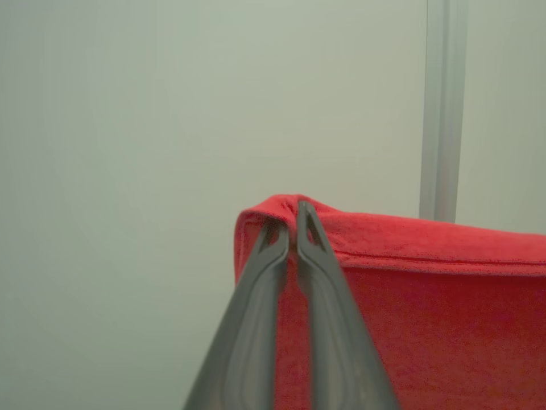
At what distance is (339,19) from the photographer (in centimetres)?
38.8

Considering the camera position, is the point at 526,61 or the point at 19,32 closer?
the point at 19,32

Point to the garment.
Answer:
[488,319]

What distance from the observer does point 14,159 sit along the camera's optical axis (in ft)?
1.29

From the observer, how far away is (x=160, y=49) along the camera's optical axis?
37.9 cm

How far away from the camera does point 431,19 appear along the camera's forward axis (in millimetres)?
397

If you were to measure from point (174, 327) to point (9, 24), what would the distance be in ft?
1.63

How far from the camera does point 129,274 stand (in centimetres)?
43.9

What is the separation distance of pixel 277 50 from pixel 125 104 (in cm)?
22.9

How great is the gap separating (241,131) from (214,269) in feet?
0.72

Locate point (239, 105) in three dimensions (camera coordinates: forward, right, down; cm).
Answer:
(40.3, -4.9, -14.6)

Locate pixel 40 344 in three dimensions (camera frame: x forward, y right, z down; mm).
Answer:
(451, -376, 227)

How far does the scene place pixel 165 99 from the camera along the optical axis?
394mm

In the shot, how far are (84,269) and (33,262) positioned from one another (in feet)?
0.25

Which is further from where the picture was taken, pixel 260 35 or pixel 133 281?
pixel 133 281

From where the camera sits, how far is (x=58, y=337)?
45.0cm

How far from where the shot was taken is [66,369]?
46.3 cm
